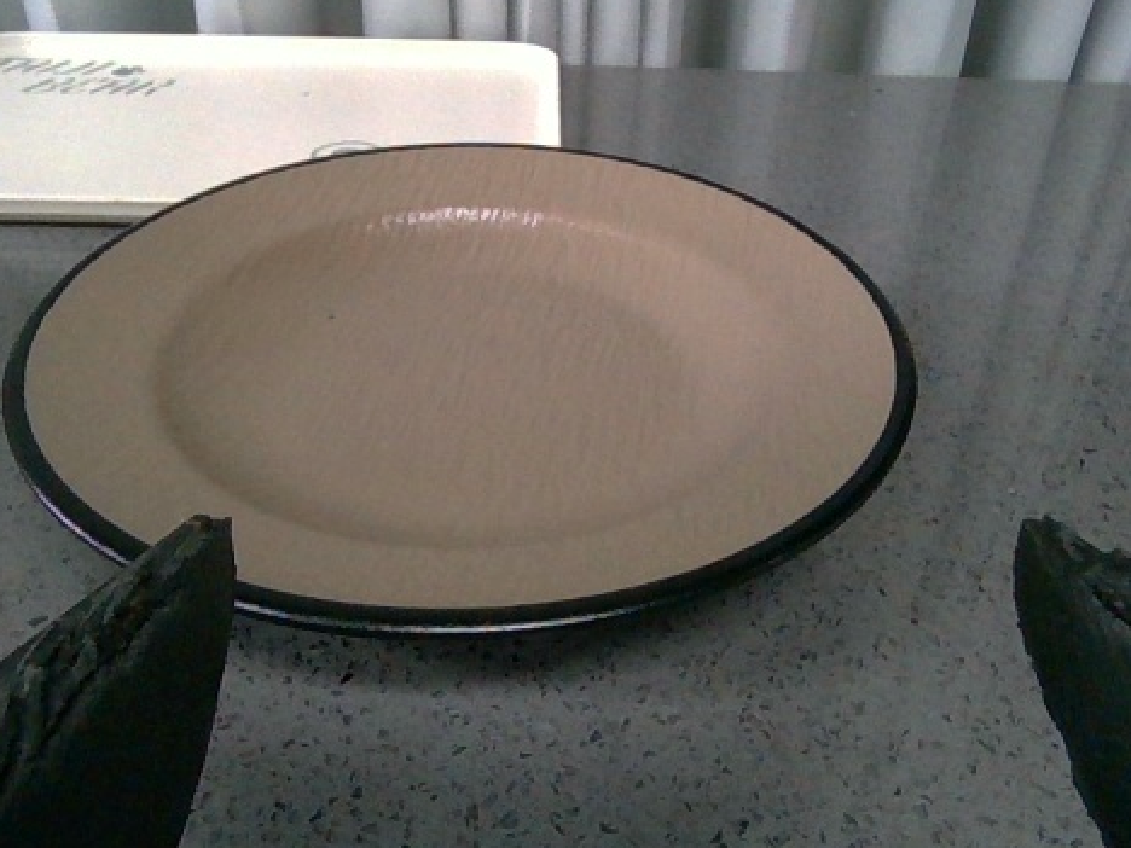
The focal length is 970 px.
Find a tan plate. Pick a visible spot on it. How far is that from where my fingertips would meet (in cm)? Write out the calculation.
Where the fingertips would meet: at (600, 547), depth: about 10.0 cm
Tan plate: at (479, 385), depth: about 27.1 cm
Ahead = object depth - fingertip depth = 27.1 - 10.0 = 17.1 cm
Right of the fingertips: about -2.1 cm
Down from the fingertips: about -0.7 cm
Straight-line distance = sqrt(ahead^2 + right^2 + down^2) = sqrt(17.1^2 + (-2.1)^2 + (-0.7)^2) = 17.2 cm
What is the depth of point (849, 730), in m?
0.196
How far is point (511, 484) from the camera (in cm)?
23.7
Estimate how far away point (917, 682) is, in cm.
20.7
